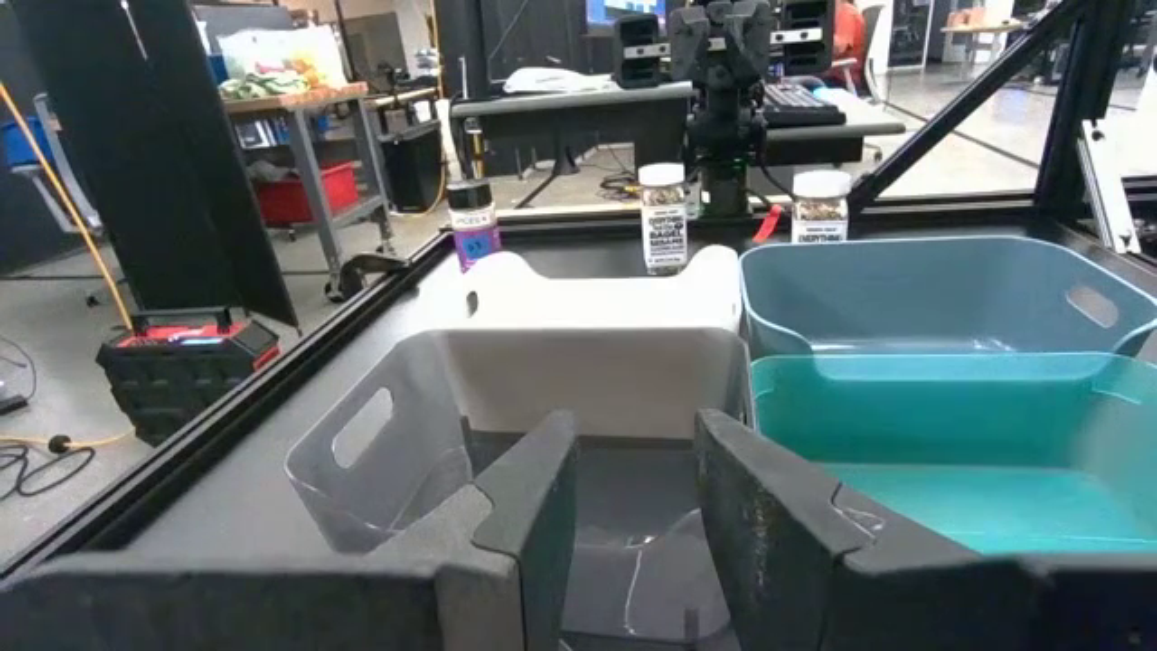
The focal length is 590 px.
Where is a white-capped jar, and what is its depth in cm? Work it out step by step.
Pixel: (821, 187)
Edges: (794, 205), (847, 208)
Apparent span = sqrt((847 - 794)^2 + (208 - 205)^2) = 53 px
True span: about 4.2 cm
Depth = focal length * true span / apparent span = 590 * 4.2 / 53 = 46.8 cm
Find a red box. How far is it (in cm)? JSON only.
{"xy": [282, 201], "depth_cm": 300.9}
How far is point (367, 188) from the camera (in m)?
3.444
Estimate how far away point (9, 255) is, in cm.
391.5
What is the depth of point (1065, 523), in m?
0.273
